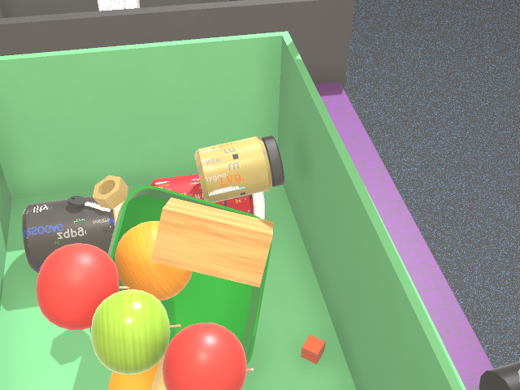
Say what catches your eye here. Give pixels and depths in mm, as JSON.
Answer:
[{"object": "nut", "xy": [110, 192], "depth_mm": 699}, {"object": "key", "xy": [83, 202], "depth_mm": 778}]

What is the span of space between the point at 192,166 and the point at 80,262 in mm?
375

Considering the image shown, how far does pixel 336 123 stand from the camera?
1.07m

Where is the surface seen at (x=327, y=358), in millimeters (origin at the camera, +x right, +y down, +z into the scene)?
(76, 183, 728)

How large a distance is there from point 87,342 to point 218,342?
253mm

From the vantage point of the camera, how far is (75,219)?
0.77 meters

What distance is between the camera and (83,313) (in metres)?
0.58

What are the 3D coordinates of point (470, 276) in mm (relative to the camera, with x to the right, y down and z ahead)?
(545, 211, 1687)

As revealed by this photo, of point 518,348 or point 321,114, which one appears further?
point 518,348

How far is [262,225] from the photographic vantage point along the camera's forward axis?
0.60 meters

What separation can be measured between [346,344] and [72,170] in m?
0.45

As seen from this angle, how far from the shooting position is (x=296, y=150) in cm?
83.2

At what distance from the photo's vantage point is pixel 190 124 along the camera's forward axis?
894 mm

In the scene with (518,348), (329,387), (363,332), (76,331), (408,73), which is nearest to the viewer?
(363,332)

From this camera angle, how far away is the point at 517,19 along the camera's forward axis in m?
2.76

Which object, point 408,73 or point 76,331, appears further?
point 408,73

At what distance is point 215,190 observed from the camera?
0.77m

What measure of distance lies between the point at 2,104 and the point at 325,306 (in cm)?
47.1
